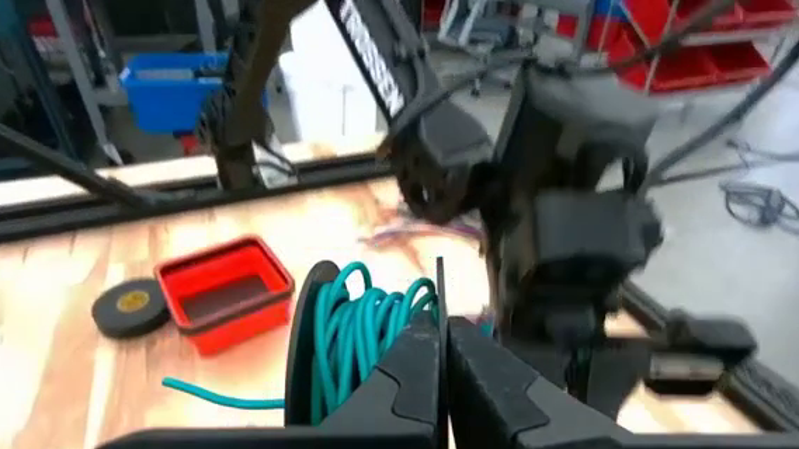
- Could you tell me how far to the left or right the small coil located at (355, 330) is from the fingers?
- Just about 2.1 cm left.
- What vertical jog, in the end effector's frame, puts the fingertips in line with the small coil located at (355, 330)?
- I'd say 0.2 cm up.
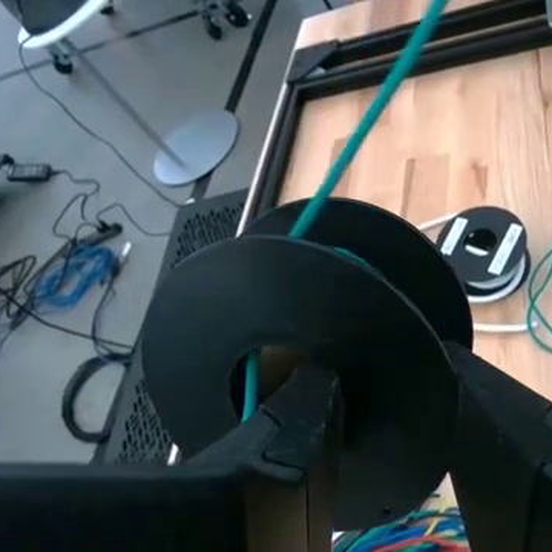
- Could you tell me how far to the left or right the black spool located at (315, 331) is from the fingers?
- Just about 1.6 cm left.
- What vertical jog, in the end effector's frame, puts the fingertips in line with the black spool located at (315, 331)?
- I'd say 1.6 cm up.
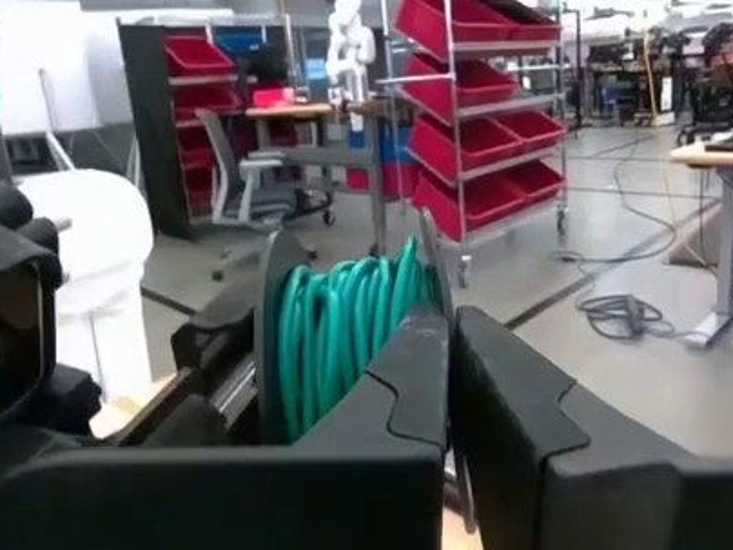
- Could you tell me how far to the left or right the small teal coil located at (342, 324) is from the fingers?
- Just about 2.1 cm left.
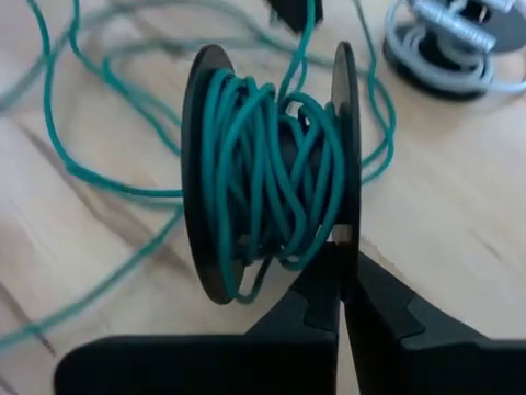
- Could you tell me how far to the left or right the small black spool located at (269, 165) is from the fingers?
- Just about 2.1 cm left.
